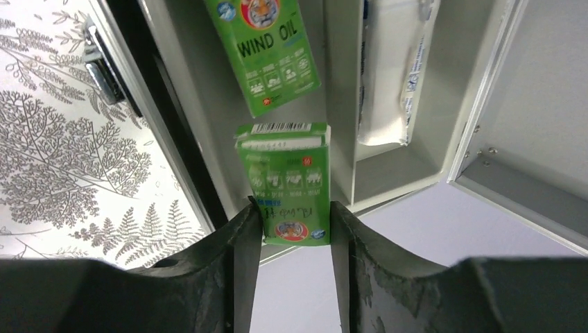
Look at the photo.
Q: Can I get the width of the green carton at pixel column 288, row 173 in inches?
A: ~1.3 inches
Q: The white packet at pixel column 385, row 69 is how far from the green carton at pixel column 288, row 173 in inches?
A: ~2.9 inches
Q: Which is closer: the white packet at pixel column 385, row 69, the green carton at pixel column 288, row 173?
A: The green carton
